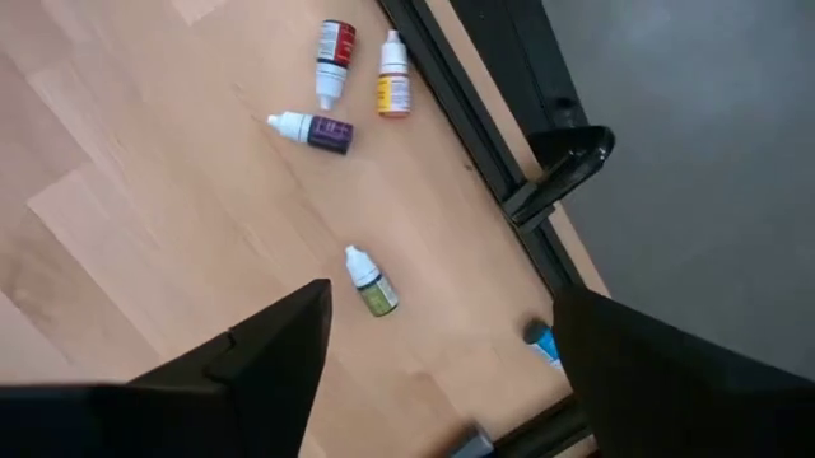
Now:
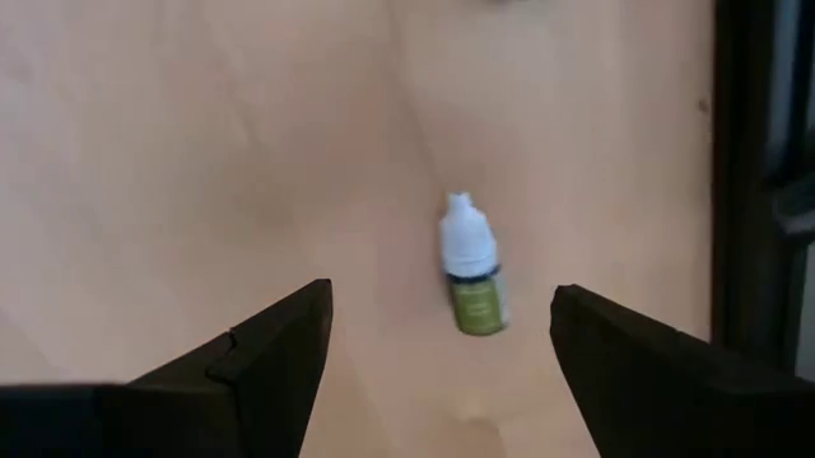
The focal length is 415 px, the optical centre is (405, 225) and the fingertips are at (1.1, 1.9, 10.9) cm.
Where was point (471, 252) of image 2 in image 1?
[360, 272]
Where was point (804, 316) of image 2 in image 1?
[575, 261]
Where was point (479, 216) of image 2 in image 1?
[361, 254]
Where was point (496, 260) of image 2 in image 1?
[377, 272]
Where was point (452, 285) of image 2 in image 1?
[359, 291]
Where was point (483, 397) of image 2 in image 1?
[412, 356]
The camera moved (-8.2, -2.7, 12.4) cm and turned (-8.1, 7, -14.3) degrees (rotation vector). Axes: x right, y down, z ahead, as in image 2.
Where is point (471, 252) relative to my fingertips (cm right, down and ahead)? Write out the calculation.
Same point in image 1: (360, 272)
Lens distortion: small
With the camera's turn undone = (360, 272) rotated by (8.1, -7, 14.3) degrees = (305, 195)
Shift in x = 305 - 471 = -166 px
Pixels from centre = 305 - 405 = -100 px
Depth = (focal length * move right - pixels from centre * move ahead) / shift = (415 * (-8.2) - (-100) * 12.4) / (-166) = (-3403 - (-1240)) / (-166) = -2163 / (-166) = 13.0 cm
Right of the camera = (x - centre x) * depth / focal length = (471 - 405) * 13.0 / 415 = 2.1 cm
Down from the camera = (y - centre y) * depth / focal length = (252 - 225) * 13.0 / 415 = 0.8 cm
Offset = (right, down, depth) - fingertips = (2.1, 0.8, 13.0) - (1.1, 1.9, 10.9) = (1.0, -1.1, 2.1) cm
Would closing now pinch that exact spot? no
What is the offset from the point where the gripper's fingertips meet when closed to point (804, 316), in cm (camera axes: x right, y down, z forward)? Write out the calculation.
Same point in image 1: (575, 261)
Lens distortion: small
With the camera's turn undone = (575, 261) rotated by (8.1, -7, 14.3) degrees = (511, 235)
Shift in x = 511 - 804 = -293 px
Pixels from centre = 511 - 405 = 106 px
Depth = (focal length * move right - pixels from centre * move ahead) / shift = (415 * (-8.2) - 106 * 12.4) / (-293) = (-3403 - 1314.4) / (-293) = -4717.4 / (-293) = 16.1 cm
Right of the camera ~ 15.7 cm
Down from the camera ~ 3.6 cm
Offset = (right, down, depth) - fingertips = (15.7, 3.6, 16.1) - (1.1, 1.9, 10.9) = (14.6, 1.7, 5.2) cm
Would closing now pinch that exact spot? no
